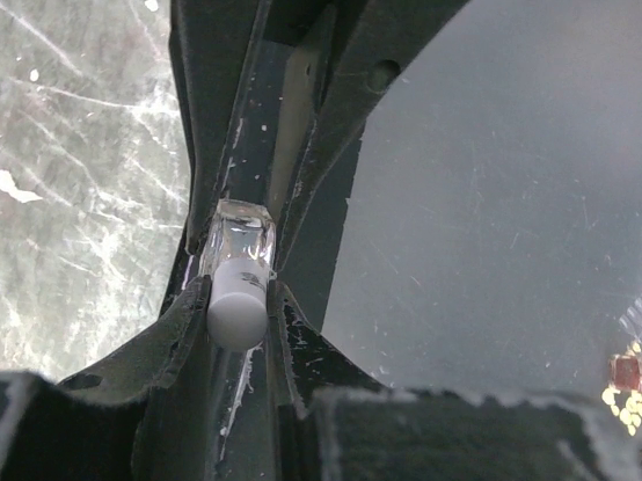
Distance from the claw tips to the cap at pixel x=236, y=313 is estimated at 1.2 inches.
